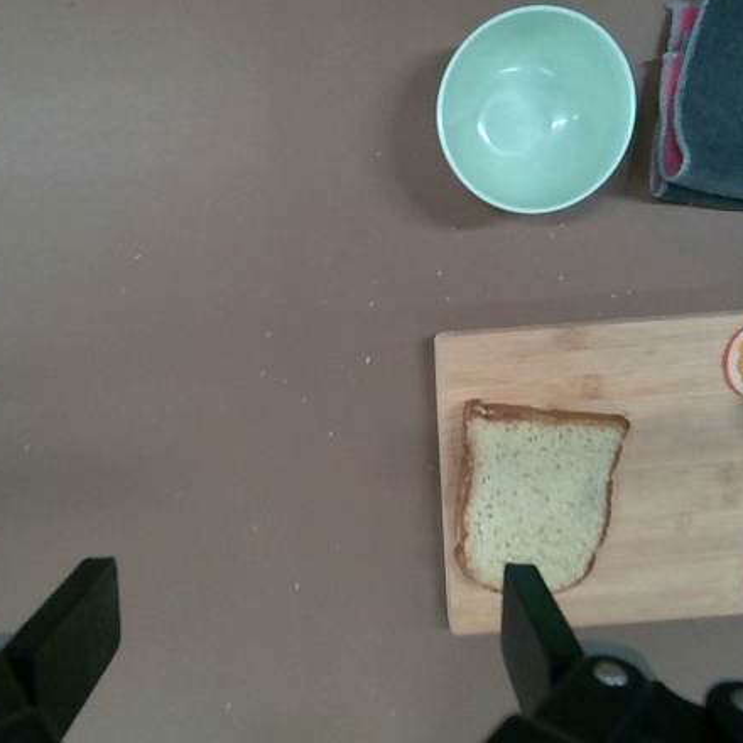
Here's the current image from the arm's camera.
the green bowl at 536,100 aperture needed: 0.120 metres.
direct distance the wooden cutting board at 694,468–the bread at 532,502: 0.126 metres.
